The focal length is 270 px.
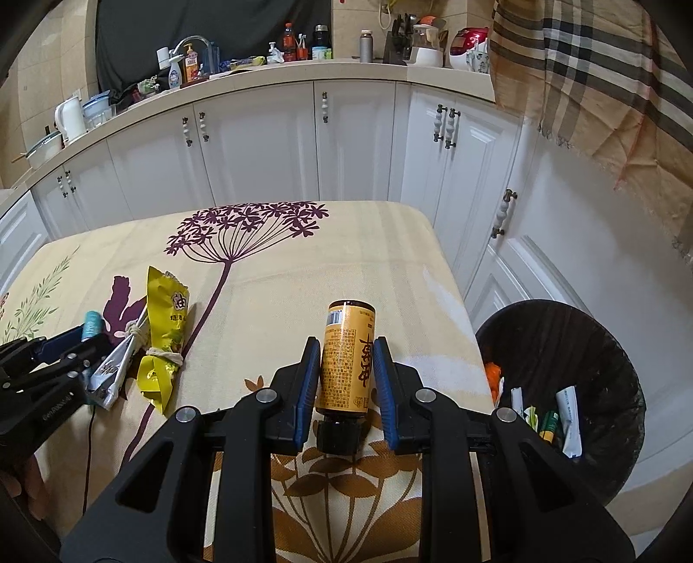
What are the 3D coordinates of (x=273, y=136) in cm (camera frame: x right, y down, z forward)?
(-27.3, -52.5, 85.8)

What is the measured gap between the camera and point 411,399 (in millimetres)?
75

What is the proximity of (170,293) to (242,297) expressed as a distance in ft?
0.177

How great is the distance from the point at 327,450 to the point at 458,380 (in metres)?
0.082

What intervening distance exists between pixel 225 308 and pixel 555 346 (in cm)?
39.0

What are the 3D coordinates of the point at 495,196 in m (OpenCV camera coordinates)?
(0.336, -0.188, 0.523)

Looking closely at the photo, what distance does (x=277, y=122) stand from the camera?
0.821 m

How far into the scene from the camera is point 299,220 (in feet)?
0.830

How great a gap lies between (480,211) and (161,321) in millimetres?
665

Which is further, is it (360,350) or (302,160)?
(302,160)

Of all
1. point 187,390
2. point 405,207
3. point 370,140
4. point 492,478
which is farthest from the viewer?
point 370,140

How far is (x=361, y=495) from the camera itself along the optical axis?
0.309 feet

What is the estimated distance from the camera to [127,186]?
80.3 centimetres

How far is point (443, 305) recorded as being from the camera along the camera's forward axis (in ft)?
0.573

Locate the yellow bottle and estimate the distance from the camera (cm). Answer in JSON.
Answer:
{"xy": [345, 360], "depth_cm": 11.0}

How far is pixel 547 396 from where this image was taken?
27.6 cm

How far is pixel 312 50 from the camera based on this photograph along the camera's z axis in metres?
1.056

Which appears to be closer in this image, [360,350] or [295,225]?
[360,350]
